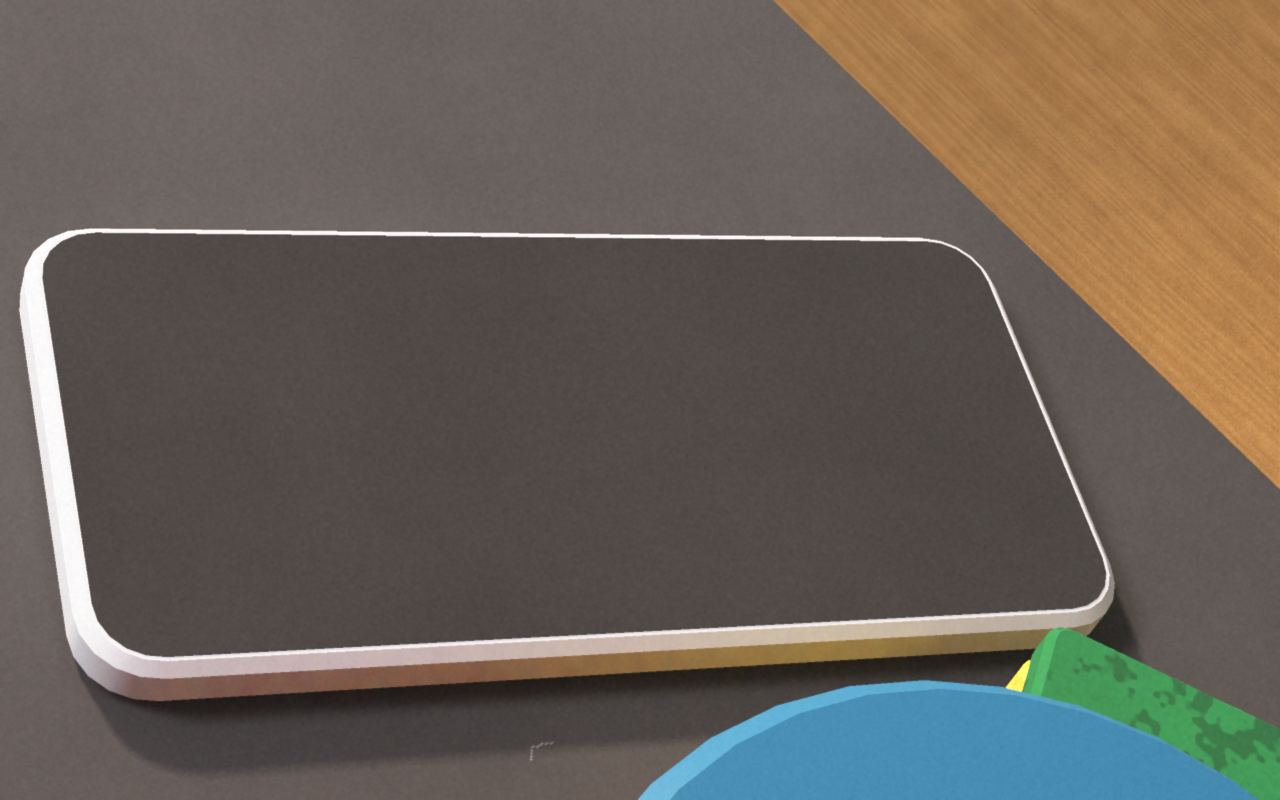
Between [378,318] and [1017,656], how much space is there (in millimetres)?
98

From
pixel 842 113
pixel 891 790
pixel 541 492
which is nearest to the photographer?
pixel 891 790

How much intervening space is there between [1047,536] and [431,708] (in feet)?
0.301

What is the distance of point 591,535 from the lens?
0.331 meters

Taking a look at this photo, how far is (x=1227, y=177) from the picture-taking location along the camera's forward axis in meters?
1.668

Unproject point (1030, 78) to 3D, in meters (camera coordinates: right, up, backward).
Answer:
(0.252, 0.207, -1.669)

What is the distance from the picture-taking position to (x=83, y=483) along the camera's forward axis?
0.312 m

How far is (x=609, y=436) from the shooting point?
1.122 ft

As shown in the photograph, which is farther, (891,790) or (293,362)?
(293,362)

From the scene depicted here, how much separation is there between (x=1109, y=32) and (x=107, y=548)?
4.888ft

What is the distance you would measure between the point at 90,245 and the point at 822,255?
10.6 centimetres

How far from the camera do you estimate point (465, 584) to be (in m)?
0.320

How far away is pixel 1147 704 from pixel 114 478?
126mm

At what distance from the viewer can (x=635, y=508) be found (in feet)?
1.102

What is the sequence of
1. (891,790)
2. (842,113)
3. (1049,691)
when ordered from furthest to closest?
1. (842,113)
2. (1049,691)
3. (891,790)

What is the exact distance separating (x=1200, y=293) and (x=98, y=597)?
1.354 metres

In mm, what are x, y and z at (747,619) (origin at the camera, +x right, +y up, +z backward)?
(14, -28, -330)

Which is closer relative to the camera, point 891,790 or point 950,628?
point 891,790

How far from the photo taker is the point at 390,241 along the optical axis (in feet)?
1.153

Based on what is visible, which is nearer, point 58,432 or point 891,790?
point 891,790

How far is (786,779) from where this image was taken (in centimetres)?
19.5

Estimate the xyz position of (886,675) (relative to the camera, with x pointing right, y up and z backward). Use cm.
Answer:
(3.3, -3.6, -34.2)

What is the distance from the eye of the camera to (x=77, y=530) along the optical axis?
308 mm
